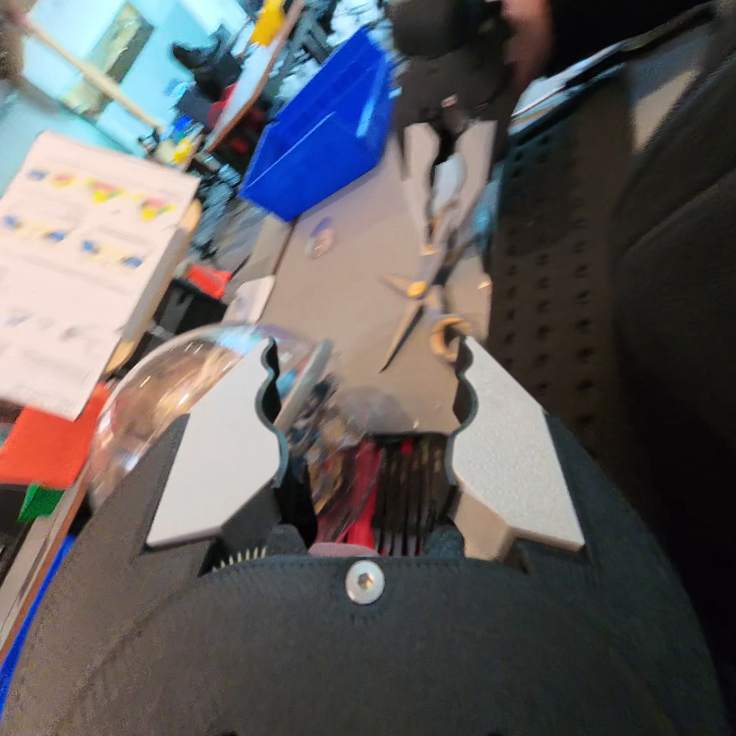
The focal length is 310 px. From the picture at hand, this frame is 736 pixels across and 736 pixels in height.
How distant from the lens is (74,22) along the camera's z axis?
4546 millimetres

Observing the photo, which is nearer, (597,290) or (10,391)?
(597,290)

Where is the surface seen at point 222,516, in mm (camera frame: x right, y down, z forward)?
(-29, 30, 62)

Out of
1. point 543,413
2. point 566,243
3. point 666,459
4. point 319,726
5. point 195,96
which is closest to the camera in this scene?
point 319,726

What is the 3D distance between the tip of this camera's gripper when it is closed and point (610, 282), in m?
0.17

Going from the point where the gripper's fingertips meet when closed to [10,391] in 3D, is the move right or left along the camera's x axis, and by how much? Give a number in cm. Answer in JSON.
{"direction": "left", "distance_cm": 52.9}

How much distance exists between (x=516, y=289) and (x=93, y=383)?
22.90 inches

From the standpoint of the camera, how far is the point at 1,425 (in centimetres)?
351.9

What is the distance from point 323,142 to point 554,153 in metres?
0.35

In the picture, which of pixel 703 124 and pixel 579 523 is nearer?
pixel 579 523

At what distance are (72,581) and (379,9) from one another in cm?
419.3

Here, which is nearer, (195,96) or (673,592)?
(673,592)

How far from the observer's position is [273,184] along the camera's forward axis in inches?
22.67

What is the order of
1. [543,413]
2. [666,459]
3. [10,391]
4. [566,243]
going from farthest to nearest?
[10,391] → [566,243] → [666,459] → [543,413]

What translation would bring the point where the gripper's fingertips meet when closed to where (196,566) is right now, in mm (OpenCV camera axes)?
(-30, 51, -97)

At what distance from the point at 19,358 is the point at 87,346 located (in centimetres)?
9.6

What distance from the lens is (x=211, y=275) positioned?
3.18m

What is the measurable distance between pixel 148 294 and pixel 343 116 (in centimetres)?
50.8

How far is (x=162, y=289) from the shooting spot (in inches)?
19.89

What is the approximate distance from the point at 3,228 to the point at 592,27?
809 millimetres

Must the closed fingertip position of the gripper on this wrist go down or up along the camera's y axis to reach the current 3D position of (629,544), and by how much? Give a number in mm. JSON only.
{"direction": "down", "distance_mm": 48}

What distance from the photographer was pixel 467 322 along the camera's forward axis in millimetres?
280

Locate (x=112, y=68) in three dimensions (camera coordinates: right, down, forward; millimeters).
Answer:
(-4050, -4748, 4894)

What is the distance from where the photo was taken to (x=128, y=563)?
2.17 inches

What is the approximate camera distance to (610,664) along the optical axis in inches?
1.62

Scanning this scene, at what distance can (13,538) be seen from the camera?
1.90m

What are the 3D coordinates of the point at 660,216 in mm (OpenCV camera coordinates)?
(122, -63, 128)
